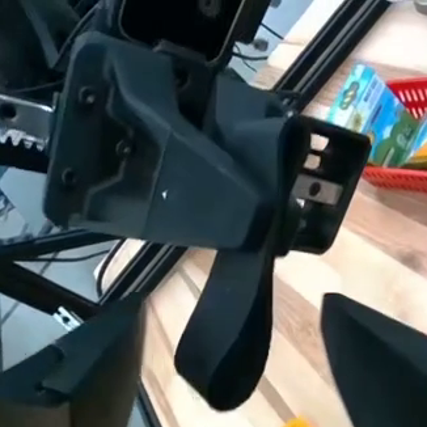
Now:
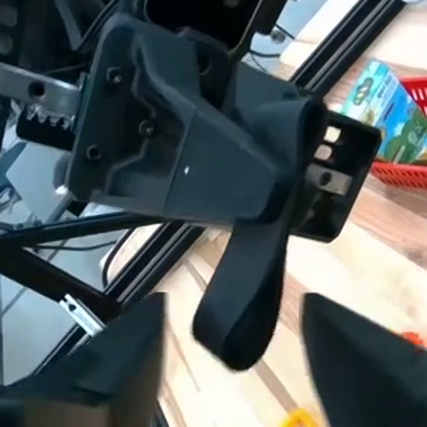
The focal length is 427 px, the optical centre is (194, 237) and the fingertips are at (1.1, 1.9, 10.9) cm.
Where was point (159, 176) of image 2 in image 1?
[137, 199]
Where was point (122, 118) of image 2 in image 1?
[98, 139]
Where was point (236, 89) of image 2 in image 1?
[216, 104]
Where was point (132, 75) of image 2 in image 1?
[107, 94]
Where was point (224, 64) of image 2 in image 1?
[204, 78]
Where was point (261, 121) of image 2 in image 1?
[241, 139]
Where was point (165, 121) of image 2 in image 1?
[142, 141]
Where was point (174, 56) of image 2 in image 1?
[149, 74]
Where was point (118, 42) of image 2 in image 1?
[89, 61]
